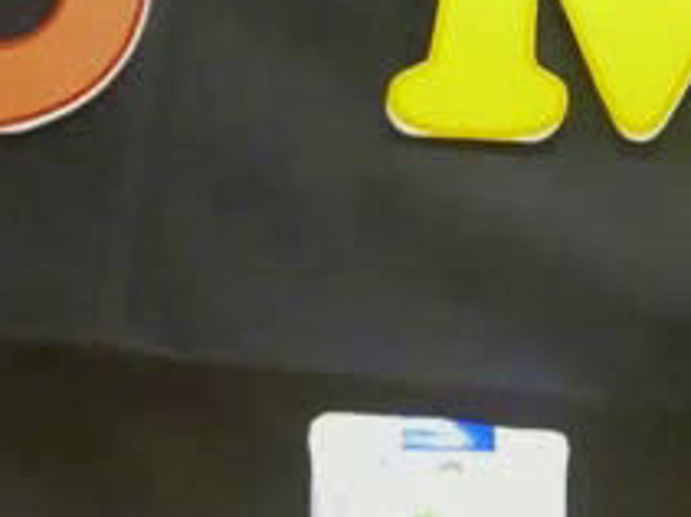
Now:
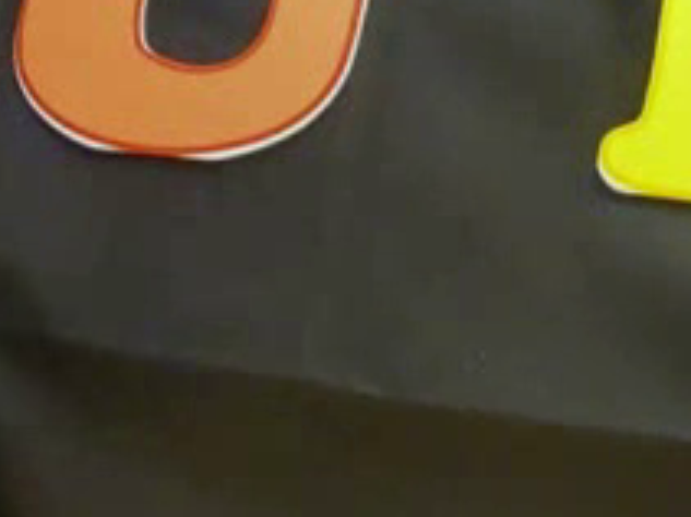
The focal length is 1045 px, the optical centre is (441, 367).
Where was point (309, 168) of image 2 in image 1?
[106, 135]
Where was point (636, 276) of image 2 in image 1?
[434, 221]
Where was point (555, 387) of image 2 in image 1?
[354, 340]
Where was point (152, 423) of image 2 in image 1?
out of view
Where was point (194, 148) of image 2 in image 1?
out of view
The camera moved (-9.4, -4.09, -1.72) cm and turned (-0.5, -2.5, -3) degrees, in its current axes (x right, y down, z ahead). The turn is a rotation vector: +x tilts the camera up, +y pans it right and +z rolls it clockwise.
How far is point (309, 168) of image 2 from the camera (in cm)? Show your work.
In image 1: (106, 135)
Lens distortion: too large to triangulate
Estimated depth ~ 65.1 cm
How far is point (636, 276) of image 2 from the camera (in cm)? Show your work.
In image 1: (434, 221)
Lens distortion: too large to triangulate
Estimated depth ~ 63.5 cm
